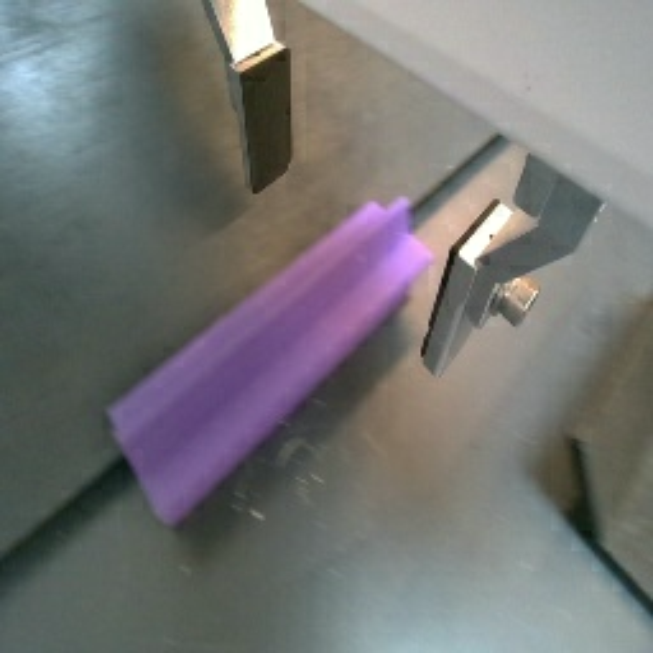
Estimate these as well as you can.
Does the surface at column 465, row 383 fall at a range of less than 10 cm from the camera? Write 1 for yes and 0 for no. 0
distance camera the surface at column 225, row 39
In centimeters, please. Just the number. 13.9
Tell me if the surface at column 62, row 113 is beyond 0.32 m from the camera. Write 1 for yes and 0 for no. 0
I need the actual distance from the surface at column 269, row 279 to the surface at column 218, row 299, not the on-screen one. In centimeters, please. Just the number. 2.7
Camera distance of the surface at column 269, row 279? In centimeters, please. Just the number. 20.0
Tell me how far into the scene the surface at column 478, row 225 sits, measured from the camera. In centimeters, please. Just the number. 10.9
